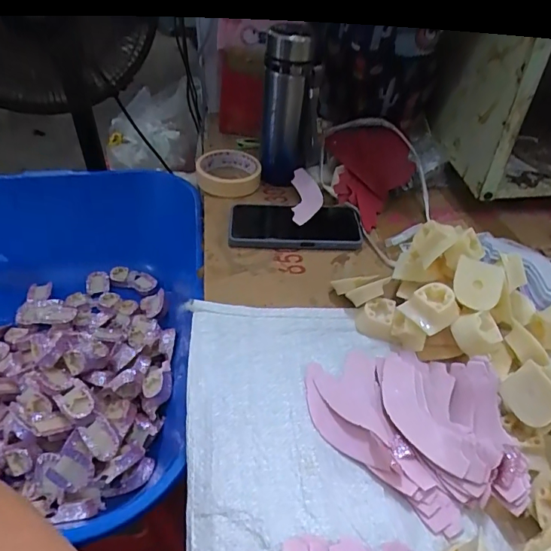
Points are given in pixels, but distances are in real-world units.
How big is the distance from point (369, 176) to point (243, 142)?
23.1 cm

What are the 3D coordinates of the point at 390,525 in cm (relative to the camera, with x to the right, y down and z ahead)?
(8.2, 17.9, 31.9)

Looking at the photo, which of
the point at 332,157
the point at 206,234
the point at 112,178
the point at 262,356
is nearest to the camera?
the point at 262,356

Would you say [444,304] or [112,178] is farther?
[112,178]

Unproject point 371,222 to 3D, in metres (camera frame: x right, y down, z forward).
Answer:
(0.124, -0.069, 0.575)

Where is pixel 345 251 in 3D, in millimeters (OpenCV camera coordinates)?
(85, -30, 538)

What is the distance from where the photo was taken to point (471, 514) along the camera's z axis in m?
0.33

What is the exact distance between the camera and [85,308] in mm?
750

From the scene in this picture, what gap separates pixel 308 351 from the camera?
0.43 meters

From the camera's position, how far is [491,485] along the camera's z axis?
315mm

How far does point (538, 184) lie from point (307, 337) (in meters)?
0.37

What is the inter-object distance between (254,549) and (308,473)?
0.07m

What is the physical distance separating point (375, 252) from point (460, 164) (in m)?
0.19

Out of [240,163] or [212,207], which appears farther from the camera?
[240,163]

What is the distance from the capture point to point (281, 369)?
1.358ft

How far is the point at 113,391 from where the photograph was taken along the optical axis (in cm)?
56.2

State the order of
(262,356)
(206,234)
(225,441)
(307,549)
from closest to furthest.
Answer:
(307,549), (225,441), (262,356), (206,234)

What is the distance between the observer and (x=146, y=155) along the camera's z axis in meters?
1.25

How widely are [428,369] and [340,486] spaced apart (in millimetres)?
132

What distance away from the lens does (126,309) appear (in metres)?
0.75

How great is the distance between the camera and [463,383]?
0.38 meters

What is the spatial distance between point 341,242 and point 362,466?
0.27 m

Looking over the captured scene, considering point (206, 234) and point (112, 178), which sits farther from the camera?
point (112, 178)
